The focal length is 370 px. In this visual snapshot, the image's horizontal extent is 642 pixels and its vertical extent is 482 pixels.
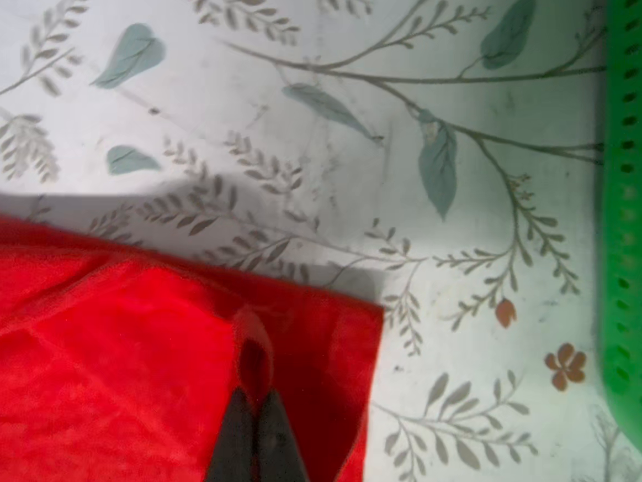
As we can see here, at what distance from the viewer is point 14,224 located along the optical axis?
0.135 m

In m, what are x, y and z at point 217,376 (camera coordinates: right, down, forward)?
(-0.043, 0.051, 0.153)

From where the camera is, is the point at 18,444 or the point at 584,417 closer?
the point at 18,444

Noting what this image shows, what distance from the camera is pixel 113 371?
0.480 feet

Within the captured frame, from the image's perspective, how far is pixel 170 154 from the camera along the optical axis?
5.54 inches

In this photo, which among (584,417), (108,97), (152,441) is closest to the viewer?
(108,97)

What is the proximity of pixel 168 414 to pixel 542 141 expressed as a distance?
0.181 m

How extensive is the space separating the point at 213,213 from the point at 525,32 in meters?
0.139

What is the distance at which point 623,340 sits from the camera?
15.0 centimetres

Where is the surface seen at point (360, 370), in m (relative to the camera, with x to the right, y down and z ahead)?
(0.014, 0.047, 0.158)

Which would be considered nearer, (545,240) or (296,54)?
(296,54)

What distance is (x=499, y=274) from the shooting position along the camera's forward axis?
6.46 inches

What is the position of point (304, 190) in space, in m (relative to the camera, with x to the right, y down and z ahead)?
(-0.007, -0.019, 0.150)

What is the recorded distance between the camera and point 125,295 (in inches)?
5.58

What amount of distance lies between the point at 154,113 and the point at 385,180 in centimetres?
9.7

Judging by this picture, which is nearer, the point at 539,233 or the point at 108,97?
the point at 108,97

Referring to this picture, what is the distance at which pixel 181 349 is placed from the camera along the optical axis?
150 millimetres

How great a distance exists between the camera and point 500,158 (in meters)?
0.157

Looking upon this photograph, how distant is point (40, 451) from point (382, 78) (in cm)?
20.3

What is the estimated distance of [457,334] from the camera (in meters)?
0.165

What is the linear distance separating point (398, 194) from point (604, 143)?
3.19 inches

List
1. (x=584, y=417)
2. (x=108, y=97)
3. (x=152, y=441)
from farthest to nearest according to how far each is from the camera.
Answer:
(x=584, y=417)
(x=152, y=441)
(x=108, y=97)

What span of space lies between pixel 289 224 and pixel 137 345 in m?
0.077
